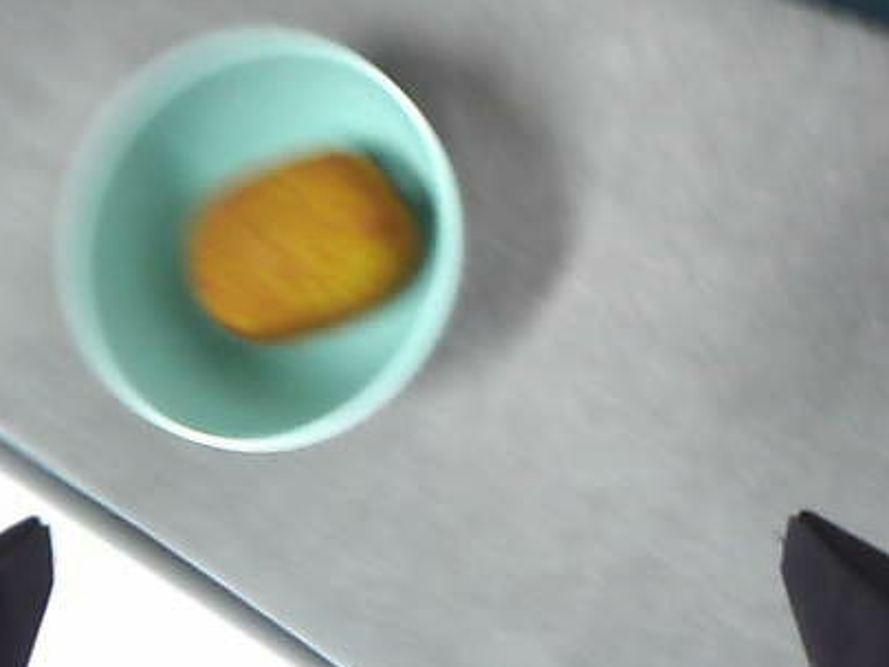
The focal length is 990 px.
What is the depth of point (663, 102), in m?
0.308
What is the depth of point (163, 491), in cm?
34.3
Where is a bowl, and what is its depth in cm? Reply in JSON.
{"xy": [148, 322], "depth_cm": 31.0}
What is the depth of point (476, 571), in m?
0.311
